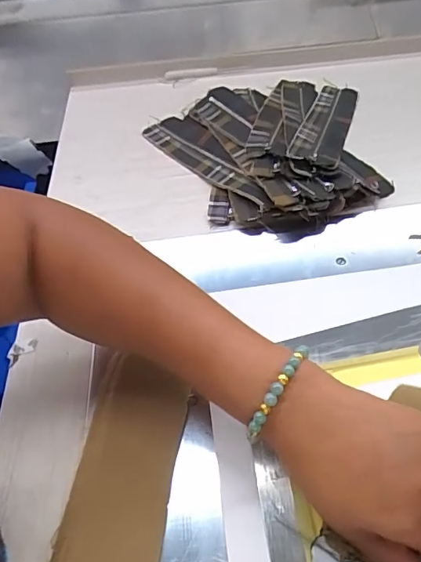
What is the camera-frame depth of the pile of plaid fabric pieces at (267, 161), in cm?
56.0
